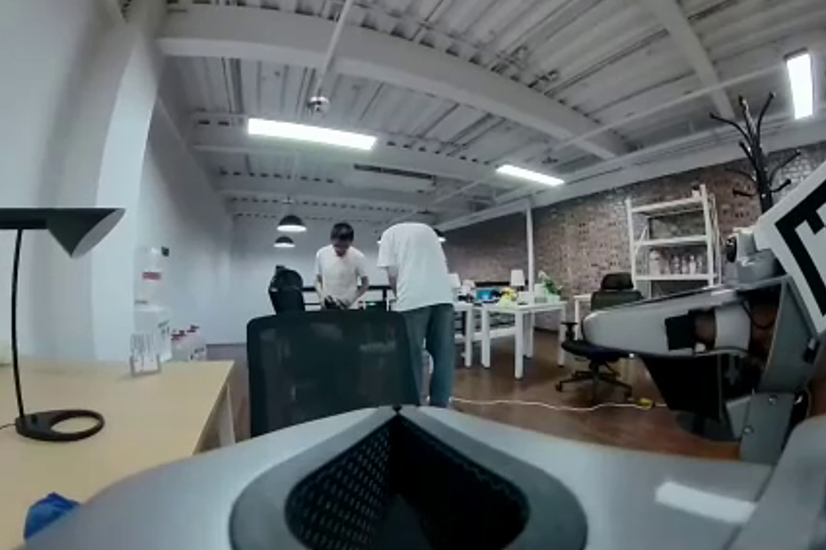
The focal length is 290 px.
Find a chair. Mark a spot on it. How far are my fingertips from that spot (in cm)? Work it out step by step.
Where the fingertips would meet: at (410, 400), depth ~ 11.0 cm
Chair: at (333, 372), depth ~ 81.2 cm
Forward = object depth - fingertip depth = 81.2 - 11.0 = 70.2 cm
Right of the fingertips ~ -17.2 cm
Down from the fingertips ~ 25.4 cm
Total distance = sqrt(forward**2 + right**2 + down**2) = sqrt(70.2**2 + (-17.2)**2 + 25.4**2) = 76.6 cm
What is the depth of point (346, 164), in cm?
417.5
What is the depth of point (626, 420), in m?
1.620
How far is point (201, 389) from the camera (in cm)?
72.6
